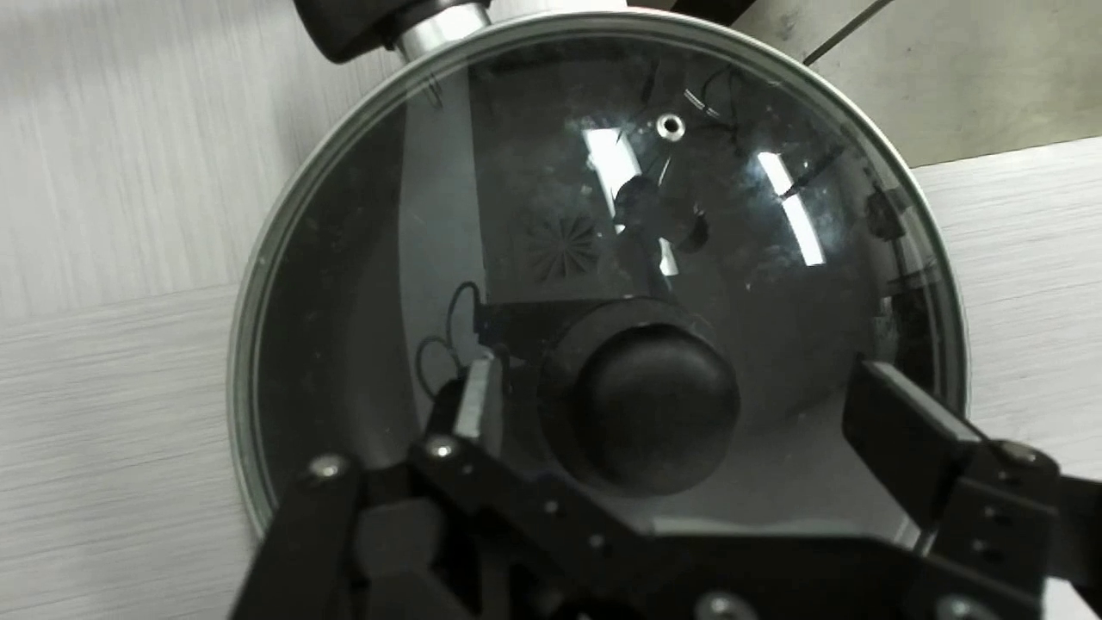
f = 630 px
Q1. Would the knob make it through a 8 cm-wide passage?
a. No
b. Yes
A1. b.

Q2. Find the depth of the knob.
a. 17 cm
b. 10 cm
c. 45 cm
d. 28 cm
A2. a.

